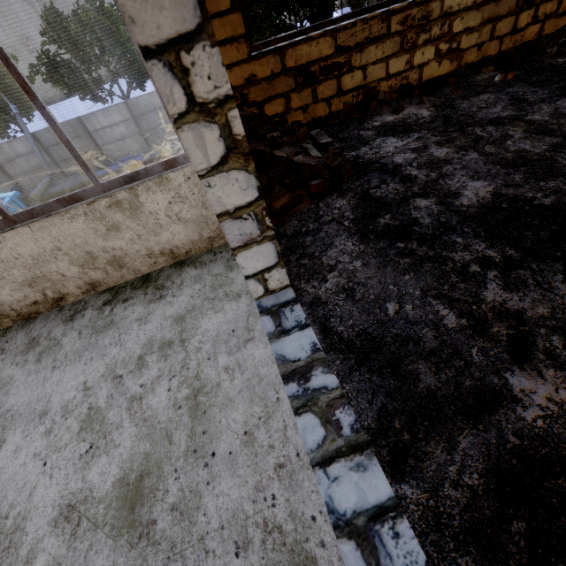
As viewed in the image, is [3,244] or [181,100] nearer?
[181,100]

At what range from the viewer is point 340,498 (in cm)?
126

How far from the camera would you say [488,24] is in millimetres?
4512

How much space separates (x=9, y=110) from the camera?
2006cm

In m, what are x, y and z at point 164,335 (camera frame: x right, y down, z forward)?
(-0.91, 0.40, 2.18)

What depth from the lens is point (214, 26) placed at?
355 cm

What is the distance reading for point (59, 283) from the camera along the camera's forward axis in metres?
2.58

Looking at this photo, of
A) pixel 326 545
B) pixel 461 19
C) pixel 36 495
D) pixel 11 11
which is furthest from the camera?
pixel 11 11

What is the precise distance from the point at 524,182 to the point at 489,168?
36 cm

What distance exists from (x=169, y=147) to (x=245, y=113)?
16.2 meters

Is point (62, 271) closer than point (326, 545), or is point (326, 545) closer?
point (326, 545)

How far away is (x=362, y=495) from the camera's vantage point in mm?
1250

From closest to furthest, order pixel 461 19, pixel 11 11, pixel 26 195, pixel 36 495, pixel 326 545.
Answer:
pixel 326 545, pixel 36 495, pixel 461 19, pixel 26 195, pixel 11 11

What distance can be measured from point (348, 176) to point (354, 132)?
1281 millimetres

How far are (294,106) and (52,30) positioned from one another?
24.6 meters

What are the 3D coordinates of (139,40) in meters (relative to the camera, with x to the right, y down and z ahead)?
(-0.55, -0.93, 1.08)

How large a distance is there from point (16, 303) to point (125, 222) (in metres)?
1.31

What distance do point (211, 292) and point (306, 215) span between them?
47.8 inches

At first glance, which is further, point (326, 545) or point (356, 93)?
point (356, 93)

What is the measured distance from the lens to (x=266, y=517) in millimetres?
1280

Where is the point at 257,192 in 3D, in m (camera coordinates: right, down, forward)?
(-0.14, -0.52, 1.63)

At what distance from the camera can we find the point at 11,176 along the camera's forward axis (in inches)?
714

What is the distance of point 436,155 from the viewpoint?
121 inches
